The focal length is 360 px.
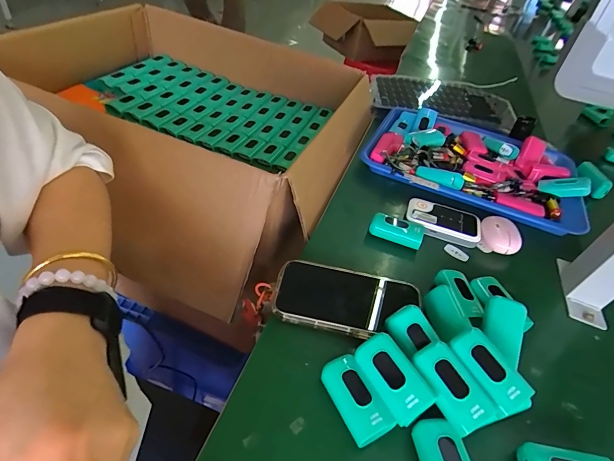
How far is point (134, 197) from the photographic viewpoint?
0.458 m

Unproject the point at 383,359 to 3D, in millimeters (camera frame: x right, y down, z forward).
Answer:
(62, 105, 293)

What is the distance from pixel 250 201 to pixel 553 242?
0.414 m

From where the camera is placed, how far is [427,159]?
1.828 ft

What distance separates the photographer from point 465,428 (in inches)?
10.79

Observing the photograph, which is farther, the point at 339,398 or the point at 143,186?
the point at 143,186

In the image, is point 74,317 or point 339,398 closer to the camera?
point 74,317

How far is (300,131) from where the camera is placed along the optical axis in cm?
66.8

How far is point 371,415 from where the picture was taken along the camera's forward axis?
27.9 cm

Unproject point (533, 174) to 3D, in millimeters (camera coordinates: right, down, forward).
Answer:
(372, -91, 590)

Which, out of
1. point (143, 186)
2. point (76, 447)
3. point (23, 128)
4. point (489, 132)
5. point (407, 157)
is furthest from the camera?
point (489, 132)

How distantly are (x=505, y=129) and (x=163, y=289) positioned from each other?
0.679 metres

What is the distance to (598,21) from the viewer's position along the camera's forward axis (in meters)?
0.261

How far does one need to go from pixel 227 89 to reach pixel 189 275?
461mm

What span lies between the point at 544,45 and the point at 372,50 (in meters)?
0.723

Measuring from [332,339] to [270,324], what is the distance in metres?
0.062

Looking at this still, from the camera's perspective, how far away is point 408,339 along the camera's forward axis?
0.320 meters

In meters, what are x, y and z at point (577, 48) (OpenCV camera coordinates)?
(0.195, -0.131, 0.260)

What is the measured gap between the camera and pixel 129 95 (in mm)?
679

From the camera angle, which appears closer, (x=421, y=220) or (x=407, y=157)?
(x=421, y=220)

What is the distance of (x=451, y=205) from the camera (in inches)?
20.50

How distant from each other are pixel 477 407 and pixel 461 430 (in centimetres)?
2.2

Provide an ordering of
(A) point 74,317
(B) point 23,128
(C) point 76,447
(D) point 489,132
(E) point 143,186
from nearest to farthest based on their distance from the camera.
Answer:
1. (C) point 76,447
2. (A) point 74,317
3. (B) point 23,128
4. (E) point 143,186
5. (D) point 489,132
